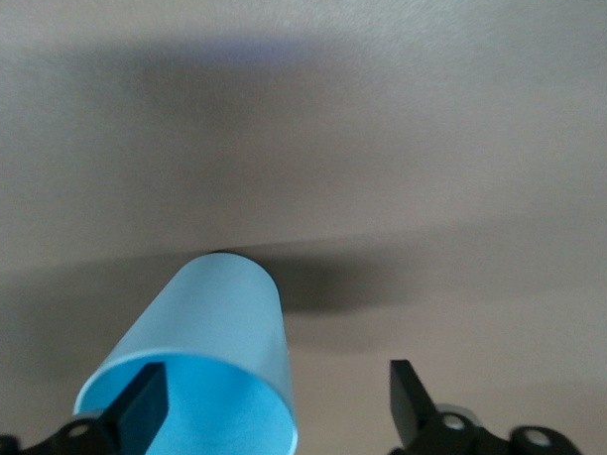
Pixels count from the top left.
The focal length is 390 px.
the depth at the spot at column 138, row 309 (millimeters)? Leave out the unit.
210

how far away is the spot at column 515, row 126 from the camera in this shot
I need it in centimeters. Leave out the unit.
16.9

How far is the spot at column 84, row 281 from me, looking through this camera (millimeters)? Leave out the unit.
202

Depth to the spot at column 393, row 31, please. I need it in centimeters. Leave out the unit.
15.2

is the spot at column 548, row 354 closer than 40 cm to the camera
Yes

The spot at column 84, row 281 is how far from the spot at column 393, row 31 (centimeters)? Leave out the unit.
19.2

